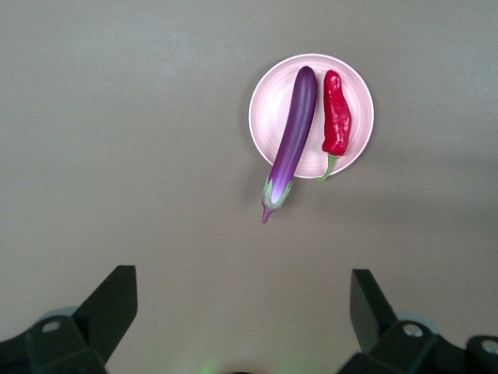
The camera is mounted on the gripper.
Input: Camera-to-red chili range?
(A) 6 cm
(B) 27 cm
(C) 56 cm
(D) 13 cm
Output: C
Input: Which way must you shift to be aligned with the red chili: left or right?
(A) left
(B) right
Output: B
Input: Please check if the fingers are aligned to the long glossy purple eggplant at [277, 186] within 2 cm.
(A) Yes
(B) No
Output: B
